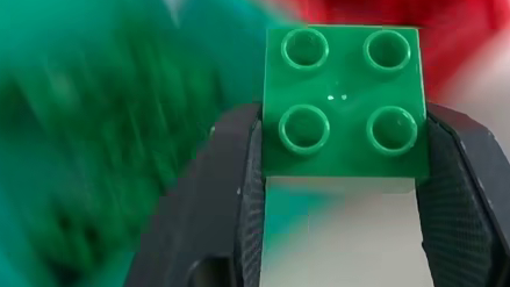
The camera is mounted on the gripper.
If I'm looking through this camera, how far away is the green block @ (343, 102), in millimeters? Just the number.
90

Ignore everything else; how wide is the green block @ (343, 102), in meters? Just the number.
0.031

